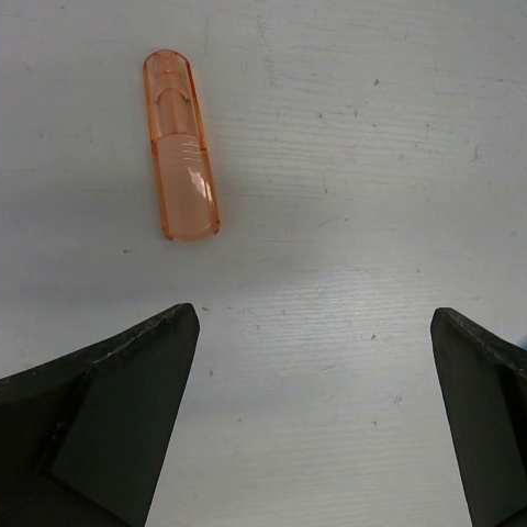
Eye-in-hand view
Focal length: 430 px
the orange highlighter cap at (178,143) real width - 24 millimetres.
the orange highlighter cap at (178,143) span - 84 millimetres.
